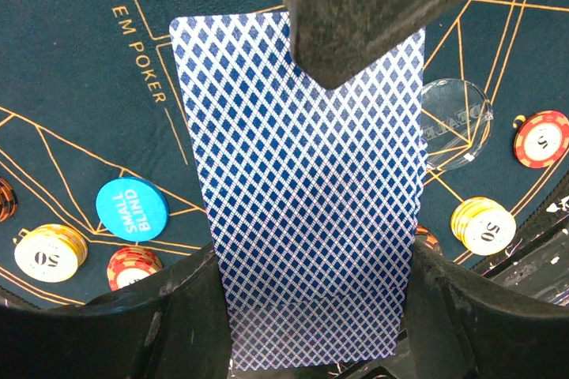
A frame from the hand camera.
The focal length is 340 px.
**Across, is the blue small-blind disc bigger than 0.03 m? (yes/no)**
yes

